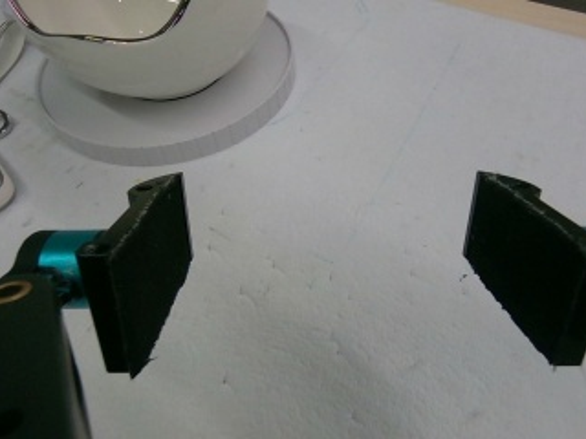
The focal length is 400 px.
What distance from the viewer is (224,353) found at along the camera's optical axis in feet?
0.547

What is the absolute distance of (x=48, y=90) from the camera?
0.820 ft

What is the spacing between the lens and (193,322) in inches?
6.89

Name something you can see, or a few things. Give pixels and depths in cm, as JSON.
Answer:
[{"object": "white bowl", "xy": [141, 42], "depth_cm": 17.8}]

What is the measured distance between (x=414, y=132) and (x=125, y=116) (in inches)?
6.75

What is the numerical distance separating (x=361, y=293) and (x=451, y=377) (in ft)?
0.161

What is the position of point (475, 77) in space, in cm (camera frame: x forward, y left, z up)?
(26.4, -12.2, 9.5)

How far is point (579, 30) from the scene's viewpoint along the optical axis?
31.8 centimetres

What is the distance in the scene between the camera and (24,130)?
0.248 meters

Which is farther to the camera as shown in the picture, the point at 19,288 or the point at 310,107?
the point at 310,107

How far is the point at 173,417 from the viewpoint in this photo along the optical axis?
154 millimetres

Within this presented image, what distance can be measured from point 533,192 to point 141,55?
0.172m

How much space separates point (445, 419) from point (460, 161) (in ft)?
0.446

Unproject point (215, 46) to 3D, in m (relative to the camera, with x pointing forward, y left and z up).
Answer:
(0.201, 0.039, 0.087)

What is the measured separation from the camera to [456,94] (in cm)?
25.5

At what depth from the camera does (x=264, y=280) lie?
18.5 centimetres

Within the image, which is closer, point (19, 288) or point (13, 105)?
point (19, 288)

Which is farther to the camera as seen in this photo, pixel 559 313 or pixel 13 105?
pixel 13 105
